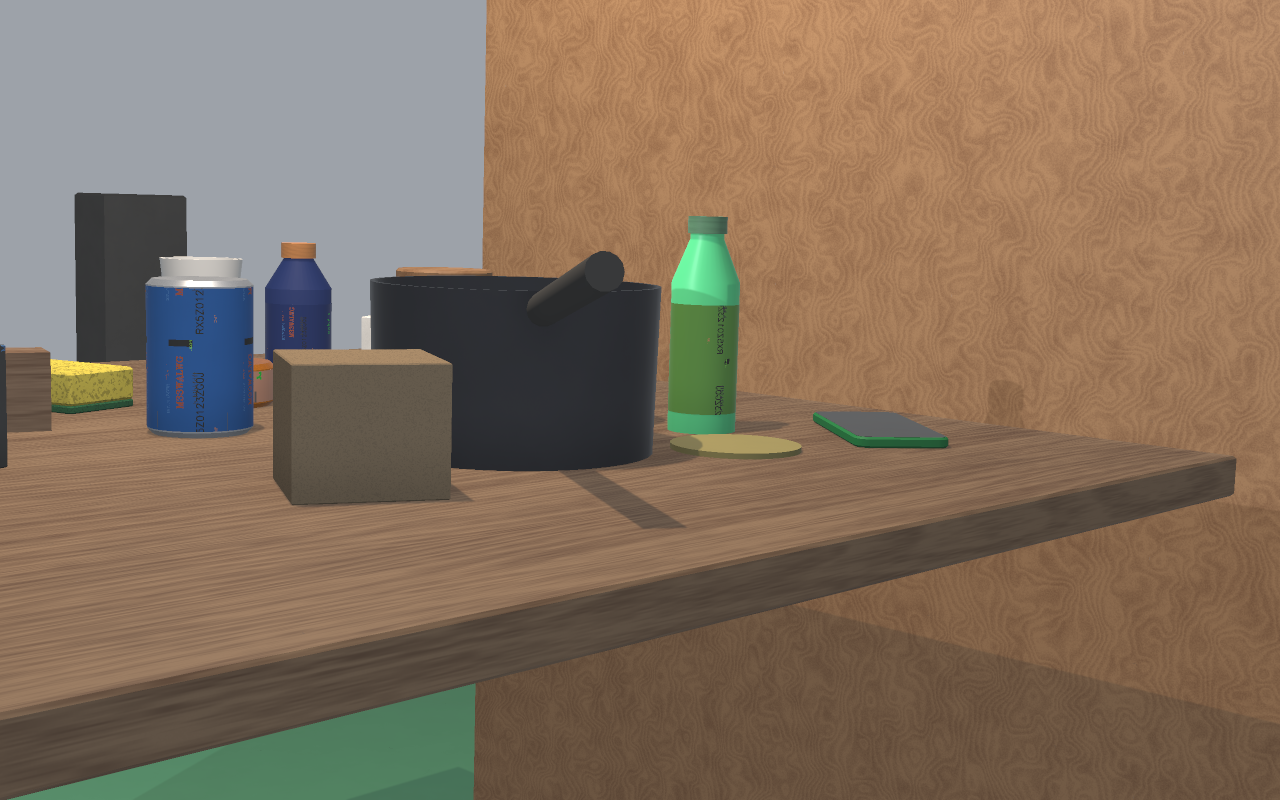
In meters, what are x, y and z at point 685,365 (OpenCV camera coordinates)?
(0.034, -0.026, 1.213)

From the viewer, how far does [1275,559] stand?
1.302 meters

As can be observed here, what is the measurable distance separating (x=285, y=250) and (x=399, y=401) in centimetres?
54.2

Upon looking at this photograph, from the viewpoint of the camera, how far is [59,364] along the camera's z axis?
1281mm

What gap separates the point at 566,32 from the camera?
1837 mm

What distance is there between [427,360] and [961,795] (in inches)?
33.21

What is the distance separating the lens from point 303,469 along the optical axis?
0.889 m

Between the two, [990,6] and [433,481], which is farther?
[990,6]

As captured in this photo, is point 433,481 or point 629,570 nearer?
point 629,570

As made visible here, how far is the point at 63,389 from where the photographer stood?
4.025ft

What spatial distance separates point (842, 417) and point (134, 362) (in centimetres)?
75.2

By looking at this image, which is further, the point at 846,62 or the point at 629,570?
the point at 846,62

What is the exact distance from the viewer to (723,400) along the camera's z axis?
1217 millimetres

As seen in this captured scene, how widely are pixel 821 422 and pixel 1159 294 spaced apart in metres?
0.324

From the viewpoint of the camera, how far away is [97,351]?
264.7 cm

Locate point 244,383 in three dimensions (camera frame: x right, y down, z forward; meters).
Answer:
(-0.280, -0.012, 1.140)

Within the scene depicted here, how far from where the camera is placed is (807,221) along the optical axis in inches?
63.47
